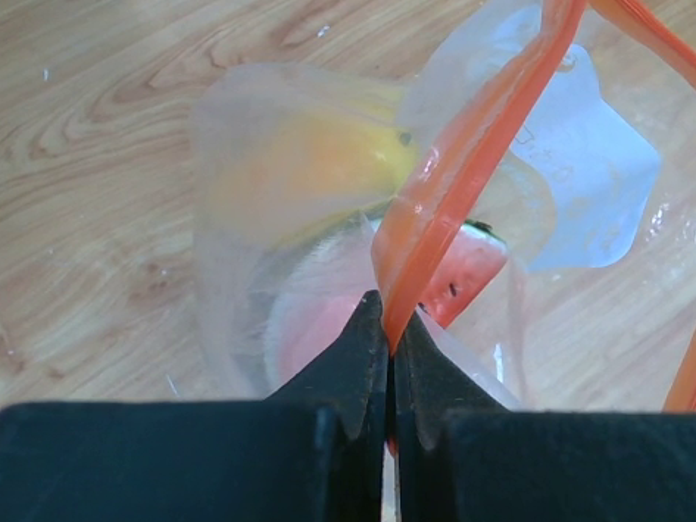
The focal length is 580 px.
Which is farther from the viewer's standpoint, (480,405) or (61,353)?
(61,353)

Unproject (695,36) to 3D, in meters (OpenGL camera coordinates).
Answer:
(0.248, 0.161, -0.383)

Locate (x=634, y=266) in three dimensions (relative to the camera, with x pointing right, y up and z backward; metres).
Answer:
(0.192, -0.004, -0.370)

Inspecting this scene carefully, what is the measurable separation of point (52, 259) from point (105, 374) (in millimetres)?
72

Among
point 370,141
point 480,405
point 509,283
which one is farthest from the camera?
point 509,283

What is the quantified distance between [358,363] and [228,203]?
0.262 m

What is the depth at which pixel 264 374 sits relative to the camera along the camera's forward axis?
1.100 ft

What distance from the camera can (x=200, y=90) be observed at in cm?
34.9

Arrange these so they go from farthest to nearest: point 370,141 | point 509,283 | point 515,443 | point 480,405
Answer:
point 509,283
point 370,141
point 480,405
point 515,443

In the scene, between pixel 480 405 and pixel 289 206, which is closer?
pixel 480 405

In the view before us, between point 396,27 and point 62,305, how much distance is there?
0.261 m

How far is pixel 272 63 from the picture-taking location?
35.4 cm

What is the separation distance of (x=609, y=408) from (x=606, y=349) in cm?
3.8

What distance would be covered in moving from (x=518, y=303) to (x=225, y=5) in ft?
0.856

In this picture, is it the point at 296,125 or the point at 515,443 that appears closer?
the point at 515,443

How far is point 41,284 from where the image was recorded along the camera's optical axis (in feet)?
1.104

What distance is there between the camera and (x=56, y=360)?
33.6 centimetres

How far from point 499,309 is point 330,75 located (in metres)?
0.181

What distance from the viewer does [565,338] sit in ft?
1.192

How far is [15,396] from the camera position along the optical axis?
333 millimetres

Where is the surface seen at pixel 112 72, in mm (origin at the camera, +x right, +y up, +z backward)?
(-139, 111, -345)

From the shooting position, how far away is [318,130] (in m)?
0.340

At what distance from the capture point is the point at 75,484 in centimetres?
3.3
